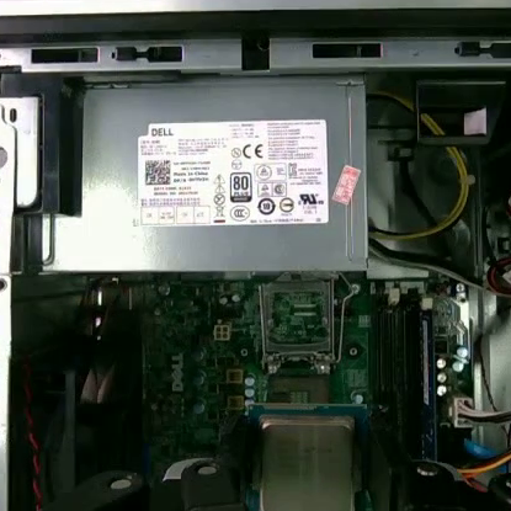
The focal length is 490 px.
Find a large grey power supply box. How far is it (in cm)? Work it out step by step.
Pixel: (212, 175)
Edges: (83, 176), (354, 173)
Size in the image = √((354 − 83)² + (176 − 173)²) = 271 px
True size ≈ 11.2 cm
Distance = focal length × true size ÷ size in the image = 490 × 11.2 ÷ 271 = 20.3 cm
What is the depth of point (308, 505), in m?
0.15
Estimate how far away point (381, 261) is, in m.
0.35
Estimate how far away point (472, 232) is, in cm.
34.9
